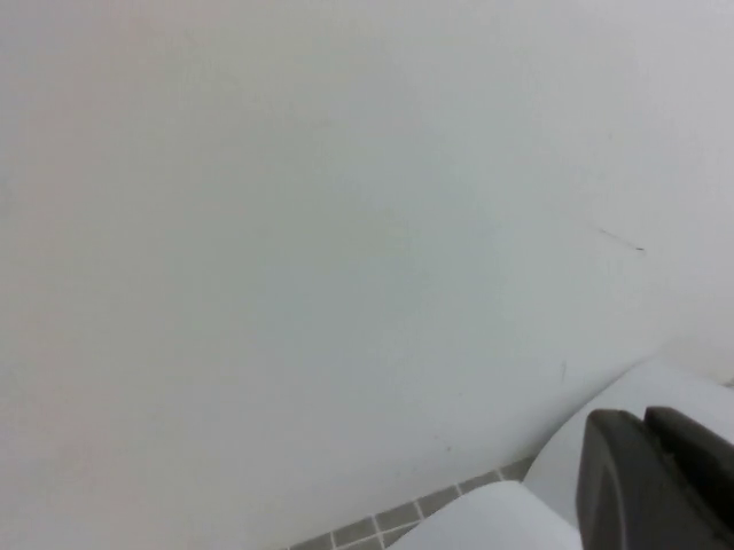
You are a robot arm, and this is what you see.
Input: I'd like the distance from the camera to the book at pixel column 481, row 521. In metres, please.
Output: Approximately 0.689 metres
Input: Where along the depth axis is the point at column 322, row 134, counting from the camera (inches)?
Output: Approximately 20.2 inches
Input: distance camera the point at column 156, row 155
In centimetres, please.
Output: Approximately 48.5 centimetres
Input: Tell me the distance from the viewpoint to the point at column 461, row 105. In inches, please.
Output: Approximately 21.1 inches
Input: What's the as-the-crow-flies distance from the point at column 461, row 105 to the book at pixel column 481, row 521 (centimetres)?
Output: Approximately 40.6 centimetres
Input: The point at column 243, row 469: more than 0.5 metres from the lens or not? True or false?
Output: True
